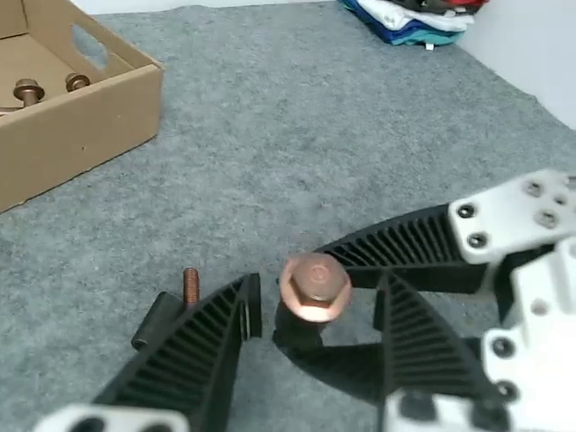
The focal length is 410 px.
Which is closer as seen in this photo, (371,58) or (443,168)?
(443,168)

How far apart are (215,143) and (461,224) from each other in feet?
0.904

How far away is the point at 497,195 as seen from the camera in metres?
0.124

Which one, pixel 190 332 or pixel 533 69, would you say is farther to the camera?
pixel 533 69

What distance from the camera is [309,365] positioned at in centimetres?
12.9

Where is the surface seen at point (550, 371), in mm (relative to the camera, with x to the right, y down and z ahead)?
(61, 36, 94)

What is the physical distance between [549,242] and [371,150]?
31.8 cm

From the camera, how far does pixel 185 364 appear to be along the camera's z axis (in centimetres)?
8.5

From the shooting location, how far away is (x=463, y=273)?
12.8cm

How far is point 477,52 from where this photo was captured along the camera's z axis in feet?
2.132

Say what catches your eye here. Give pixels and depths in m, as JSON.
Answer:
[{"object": "black cylindrical sleeve", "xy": [295, 331], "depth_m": 0.130}]

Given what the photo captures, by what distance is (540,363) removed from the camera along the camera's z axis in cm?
9.5

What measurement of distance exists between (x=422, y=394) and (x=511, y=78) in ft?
2.209

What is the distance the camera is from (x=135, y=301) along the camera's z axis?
0.255 meters

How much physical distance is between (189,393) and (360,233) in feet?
0.284

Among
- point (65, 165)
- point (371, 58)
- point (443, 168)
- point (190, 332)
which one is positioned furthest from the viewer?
point (371, 58)

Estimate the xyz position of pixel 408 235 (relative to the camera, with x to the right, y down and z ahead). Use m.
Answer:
(0.041, 0.007, 0.138)

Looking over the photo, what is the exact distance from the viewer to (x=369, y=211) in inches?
14.31
